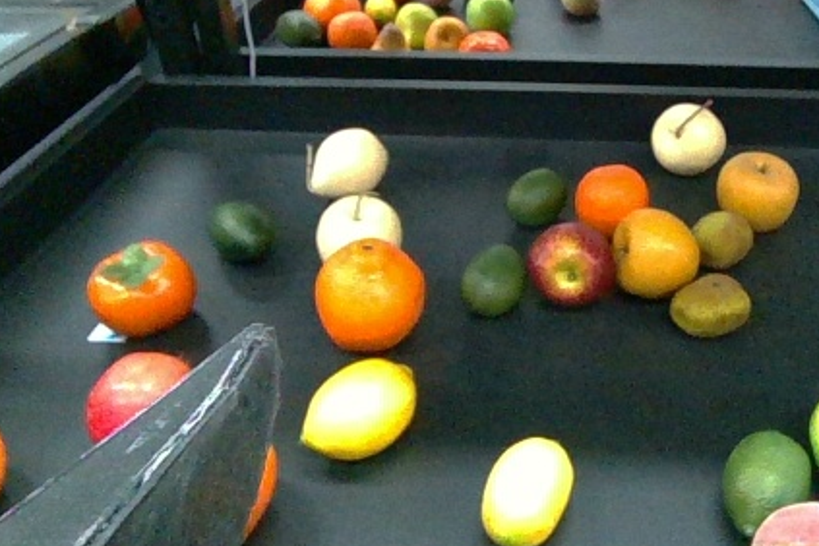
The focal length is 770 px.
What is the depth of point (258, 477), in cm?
9.5
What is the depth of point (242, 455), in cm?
8.9
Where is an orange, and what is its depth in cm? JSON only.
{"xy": [372, 293], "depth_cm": 66.0}
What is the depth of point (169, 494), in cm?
7.5
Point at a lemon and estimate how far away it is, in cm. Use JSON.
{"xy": [361, 409], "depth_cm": 57.6}
